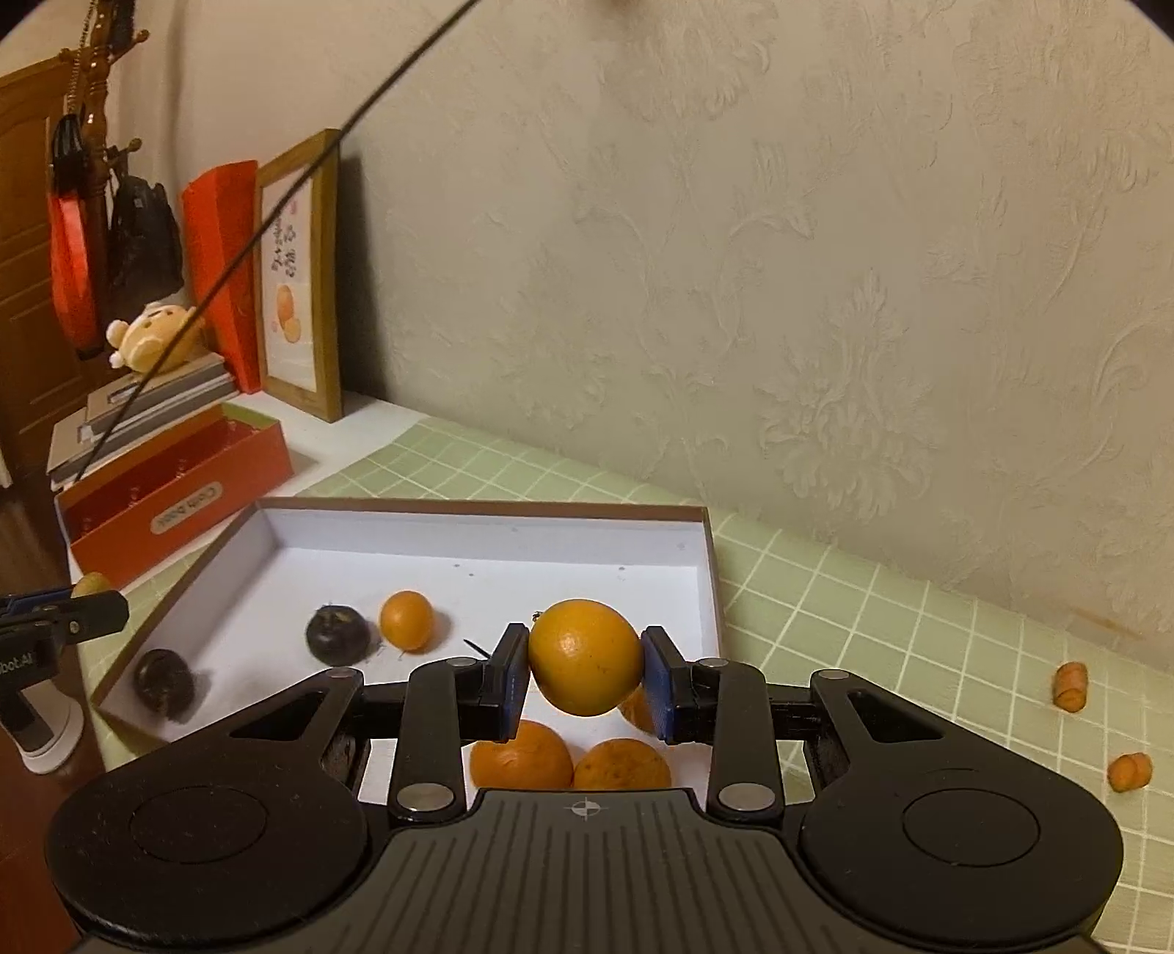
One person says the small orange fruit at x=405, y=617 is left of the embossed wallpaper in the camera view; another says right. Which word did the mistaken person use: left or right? right
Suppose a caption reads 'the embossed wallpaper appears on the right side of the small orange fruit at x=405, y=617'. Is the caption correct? yes
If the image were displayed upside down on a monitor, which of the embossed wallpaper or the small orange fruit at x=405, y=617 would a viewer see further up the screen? the small orange fruit
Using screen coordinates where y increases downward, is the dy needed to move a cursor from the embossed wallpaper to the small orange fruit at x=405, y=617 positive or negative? positive
